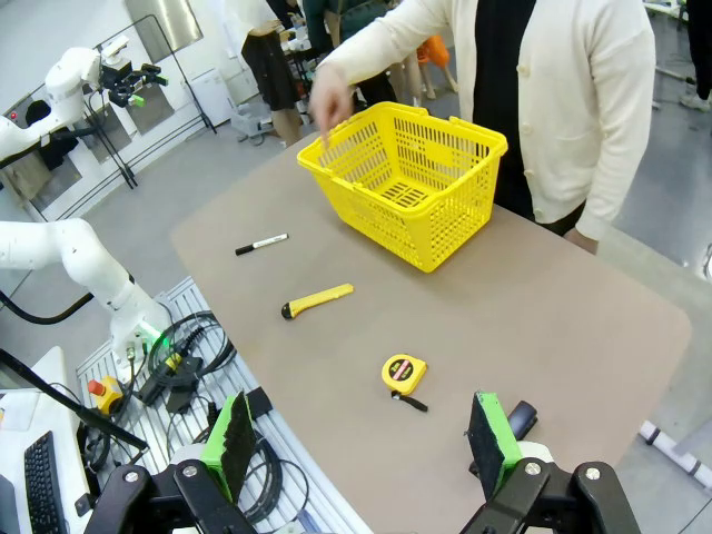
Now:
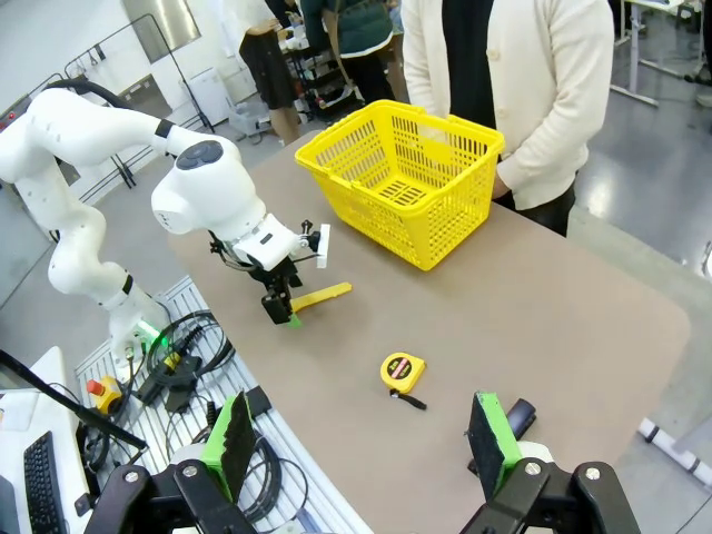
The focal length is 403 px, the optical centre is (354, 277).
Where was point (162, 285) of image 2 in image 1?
[164, 285]
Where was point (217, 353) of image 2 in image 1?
[218, 354]
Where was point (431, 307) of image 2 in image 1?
[432, 309]
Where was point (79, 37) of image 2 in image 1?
[81, 37]
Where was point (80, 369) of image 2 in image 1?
[81, 370]
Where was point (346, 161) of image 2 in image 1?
[348, 163]
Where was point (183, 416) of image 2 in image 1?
[183, 417]
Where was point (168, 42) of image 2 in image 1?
[170, 43]
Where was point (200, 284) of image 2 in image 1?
[202, 284]
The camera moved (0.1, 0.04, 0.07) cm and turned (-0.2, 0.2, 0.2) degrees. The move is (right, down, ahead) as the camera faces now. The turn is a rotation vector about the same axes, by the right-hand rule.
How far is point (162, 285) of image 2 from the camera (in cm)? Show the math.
Match in image 1: (164, 285)
Lens distortion: too large to triangulate
Estimated depth ≈ 246.0 cm
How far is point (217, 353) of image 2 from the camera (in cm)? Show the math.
Match in image 1: (218, 354)
Lens distortion: too large to triangulate
Estimated depth ≈ 91.8 cm
